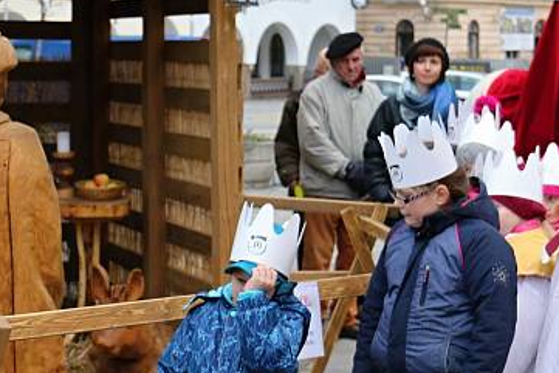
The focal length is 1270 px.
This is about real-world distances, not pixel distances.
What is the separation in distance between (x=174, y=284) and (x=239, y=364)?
4.53m

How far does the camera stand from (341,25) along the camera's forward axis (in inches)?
2131

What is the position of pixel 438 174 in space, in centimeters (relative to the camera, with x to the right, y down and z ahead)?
(56, -4, 454)

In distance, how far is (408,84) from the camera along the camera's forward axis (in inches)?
343

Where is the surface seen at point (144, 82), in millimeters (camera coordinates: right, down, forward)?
(-911, -703, 8581)

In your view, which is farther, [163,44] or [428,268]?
[163,44]

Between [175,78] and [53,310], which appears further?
[175,78]

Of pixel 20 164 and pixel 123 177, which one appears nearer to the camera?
pixel 20 164

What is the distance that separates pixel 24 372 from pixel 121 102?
4.55 m

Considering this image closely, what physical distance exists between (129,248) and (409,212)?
16.2ft

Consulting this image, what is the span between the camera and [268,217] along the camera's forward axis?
4.15m

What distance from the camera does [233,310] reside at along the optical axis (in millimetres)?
4149

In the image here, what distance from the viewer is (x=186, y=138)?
821 cm

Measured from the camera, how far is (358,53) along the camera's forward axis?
910cm

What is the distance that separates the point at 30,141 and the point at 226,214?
2.61m

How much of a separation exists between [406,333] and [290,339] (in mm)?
643

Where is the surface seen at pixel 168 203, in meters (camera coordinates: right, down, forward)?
(-0.76, 0.12, 8.63)

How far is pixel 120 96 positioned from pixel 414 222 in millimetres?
5106

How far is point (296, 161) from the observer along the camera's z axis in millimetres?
9679

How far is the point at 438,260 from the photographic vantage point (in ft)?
14.8

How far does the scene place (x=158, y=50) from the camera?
8.50 meters
